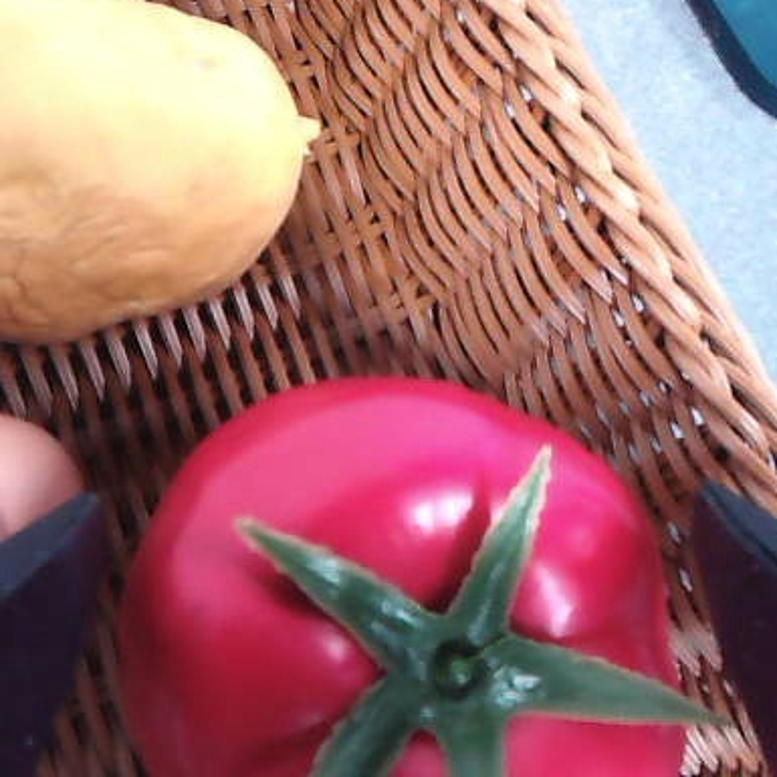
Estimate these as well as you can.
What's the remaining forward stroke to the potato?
35 millimetres
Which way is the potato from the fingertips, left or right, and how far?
left: 61 millimetres
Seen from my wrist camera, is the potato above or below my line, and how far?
up: 42 millimetres
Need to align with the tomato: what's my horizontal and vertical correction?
left: 1 millimetre and down: 3 millimetres
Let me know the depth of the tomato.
114 millimetres
